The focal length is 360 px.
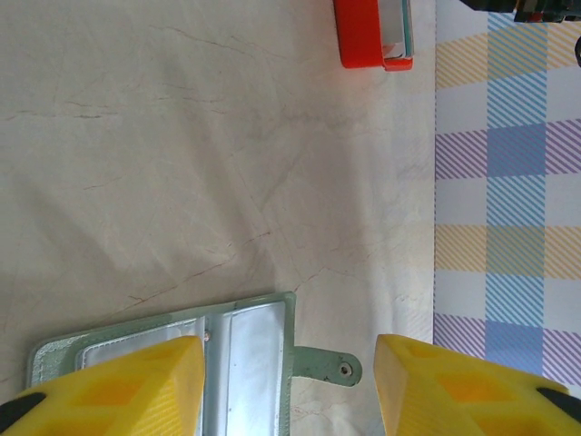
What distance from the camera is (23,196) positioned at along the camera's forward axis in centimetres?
12.0

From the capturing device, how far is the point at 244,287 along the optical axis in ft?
0.704

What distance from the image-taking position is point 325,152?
295 mm

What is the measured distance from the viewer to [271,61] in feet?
0.769

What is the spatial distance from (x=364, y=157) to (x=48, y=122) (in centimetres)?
29.1

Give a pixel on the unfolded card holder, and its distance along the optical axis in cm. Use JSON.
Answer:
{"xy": [250, 350], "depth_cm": 20.5}

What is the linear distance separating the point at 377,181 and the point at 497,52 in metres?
0.454

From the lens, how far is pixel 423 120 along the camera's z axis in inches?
22.03

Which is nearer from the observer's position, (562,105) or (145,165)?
(145,165)

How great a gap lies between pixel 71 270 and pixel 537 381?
0.475 ft

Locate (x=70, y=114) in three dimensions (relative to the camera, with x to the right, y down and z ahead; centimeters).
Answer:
(-8.1, -3.9, 13.2)

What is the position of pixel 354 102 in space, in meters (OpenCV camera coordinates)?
(0.066, -0.112, 0.341)

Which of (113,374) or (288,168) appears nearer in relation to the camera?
(113,374)

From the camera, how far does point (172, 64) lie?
0.557 feet

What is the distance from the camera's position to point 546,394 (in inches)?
2.38

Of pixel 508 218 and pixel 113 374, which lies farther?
pixel 508 218

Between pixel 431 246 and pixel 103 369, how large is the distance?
0.611 meters

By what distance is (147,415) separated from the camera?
0.192ft
